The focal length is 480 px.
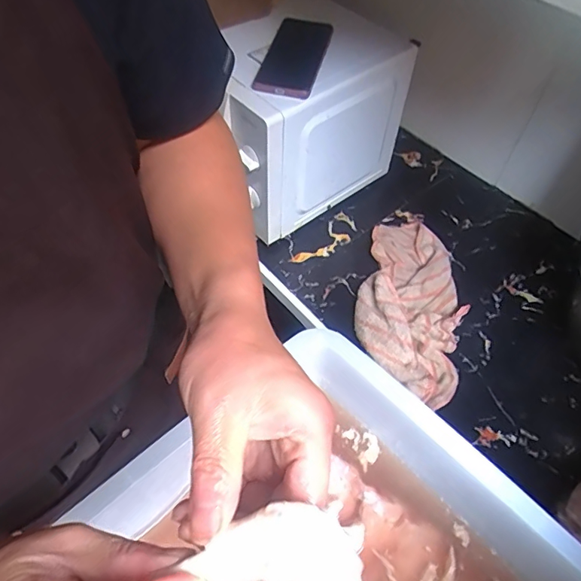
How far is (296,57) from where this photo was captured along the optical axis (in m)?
0.64

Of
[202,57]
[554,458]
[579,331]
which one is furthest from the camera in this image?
[579,331]

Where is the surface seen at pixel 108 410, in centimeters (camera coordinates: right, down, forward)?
(-13.8, 9.1, 36.4)

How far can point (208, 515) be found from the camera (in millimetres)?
204

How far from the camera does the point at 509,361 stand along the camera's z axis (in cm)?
64.8

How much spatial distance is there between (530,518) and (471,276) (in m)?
0.40

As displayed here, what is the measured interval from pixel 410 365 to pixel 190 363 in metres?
0.46

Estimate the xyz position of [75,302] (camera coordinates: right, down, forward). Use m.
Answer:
(-0.115, 0.006, 0.257)

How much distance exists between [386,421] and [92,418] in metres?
0.30

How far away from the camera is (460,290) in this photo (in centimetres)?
72.8

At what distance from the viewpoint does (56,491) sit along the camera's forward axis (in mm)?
340

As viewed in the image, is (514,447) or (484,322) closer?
(514,447)

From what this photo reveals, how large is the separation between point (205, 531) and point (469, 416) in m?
0.50

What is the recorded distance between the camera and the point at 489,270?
75.0 centimetres

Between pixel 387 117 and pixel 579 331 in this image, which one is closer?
pixel 579 331

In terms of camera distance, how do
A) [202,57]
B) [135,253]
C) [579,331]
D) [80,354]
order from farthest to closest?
[579,331]
[202,57]
[135,253]
[80,354]

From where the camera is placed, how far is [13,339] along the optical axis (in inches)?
9.30

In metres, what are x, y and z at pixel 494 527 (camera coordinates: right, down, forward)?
(0.188, 0.218, 0.439)

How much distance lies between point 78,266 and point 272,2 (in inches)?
23.52

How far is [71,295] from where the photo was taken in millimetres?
255

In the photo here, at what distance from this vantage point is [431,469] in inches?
19.16

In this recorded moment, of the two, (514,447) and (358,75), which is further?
(358,75)

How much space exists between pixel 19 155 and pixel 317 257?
0.58 m
